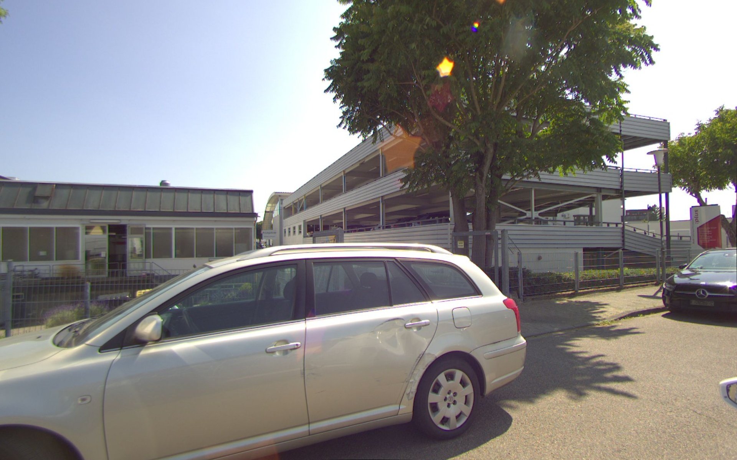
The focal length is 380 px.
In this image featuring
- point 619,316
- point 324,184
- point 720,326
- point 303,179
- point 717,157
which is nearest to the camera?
point 720,326

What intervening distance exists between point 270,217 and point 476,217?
67.0 metres

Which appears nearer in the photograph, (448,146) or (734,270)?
(734,270)

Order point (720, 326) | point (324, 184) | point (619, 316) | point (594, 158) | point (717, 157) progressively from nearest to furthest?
1. point (720, 326)
2. point (619, 316)
3. point (594, 158)
4. point (717, 157)
5. point (324, 184)

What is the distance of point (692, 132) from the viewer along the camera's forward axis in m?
23.4

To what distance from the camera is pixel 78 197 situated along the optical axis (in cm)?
2353

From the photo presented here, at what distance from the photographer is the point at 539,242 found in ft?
61.3

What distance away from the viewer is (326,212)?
3964 centimetres

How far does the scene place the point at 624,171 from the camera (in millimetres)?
21271

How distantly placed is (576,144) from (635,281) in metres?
5.19

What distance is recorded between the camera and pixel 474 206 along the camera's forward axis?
11529mm

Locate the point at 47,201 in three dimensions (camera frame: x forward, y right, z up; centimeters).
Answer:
(2242, -1923, 179)

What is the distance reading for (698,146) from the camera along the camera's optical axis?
2321 centimetres

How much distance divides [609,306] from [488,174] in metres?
4.82

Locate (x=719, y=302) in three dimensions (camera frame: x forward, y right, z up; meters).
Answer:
(7.50, 6.92, -1.33)

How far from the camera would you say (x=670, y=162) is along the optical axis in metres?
25.3

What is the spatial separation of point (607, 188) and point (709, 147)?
7.50m

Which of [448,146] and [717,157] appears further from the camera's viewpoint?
[717,157]

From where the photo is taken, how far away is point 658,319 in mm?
7165

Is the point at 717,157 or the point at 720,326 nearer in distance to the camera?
the point at 720,326

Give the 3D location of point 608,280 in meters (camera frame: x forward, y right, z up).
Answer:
(12.85, 8.06, -1.56)

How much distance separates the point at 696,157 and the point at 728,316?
69.6ft

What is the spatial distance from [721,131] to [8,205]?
4257 cm
